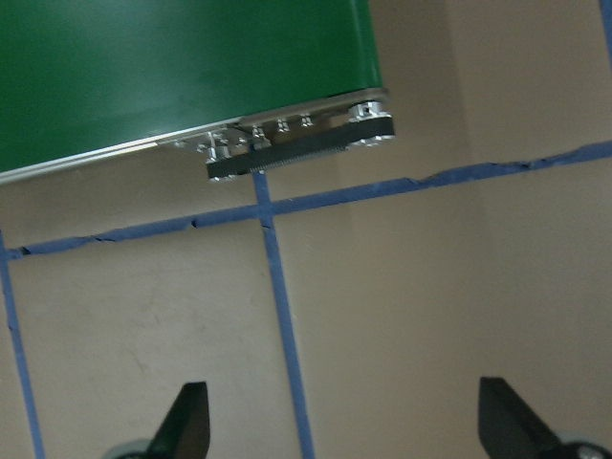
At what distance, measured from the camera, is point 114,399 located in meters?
0.362

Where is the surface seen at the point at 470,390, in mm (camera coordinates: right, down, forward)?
(111, 111, 304)

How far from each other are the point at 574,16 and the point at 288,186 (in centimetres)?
21.5

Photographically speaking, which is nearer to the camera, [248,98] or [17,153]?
[248,98]

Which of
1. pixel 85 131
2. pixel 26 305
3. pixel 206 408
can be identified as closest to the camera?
pixel 206 408

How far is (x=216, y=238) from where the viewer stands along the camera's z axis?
1.104ft

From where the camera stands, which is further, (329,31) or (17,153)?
(17,153)

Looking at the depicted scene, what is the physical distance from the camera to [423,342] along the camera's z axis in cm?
30.9

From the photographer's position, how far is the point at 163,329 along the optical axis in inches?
13.76

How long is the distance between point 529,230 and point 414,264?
7.7 centimetres

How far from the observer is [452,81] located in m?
0.296

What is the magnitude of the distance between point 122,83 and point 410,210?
0.663ft

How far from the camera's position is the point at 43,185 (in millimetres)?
366

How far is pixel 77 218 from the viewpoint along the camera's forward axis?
0.361 meters

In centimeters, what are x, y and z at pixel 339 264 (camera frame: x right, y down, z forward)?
(2.2, 2.6, 31.8)

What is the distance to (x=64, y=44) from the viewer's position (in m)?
0.277

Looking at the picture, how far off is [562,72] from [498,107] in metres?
0.044

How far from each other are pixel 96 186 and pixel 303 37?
21.3 cm

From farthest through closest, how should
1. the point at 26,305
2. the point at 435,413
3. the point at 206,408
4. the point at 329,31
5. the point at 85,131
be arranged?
the point at 26,305 > the point at 435,413 > the point at 85,131 > the point at 329,31 > the point at 206,408

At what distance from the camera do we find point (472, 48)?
0.292m

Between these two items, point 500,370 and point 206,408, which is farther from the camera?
point 500,370

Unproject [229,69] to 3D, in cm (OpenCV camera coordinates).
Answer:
(-4.6, -9.2, 25.6)

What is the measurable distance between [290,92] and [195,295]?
0.580 ft
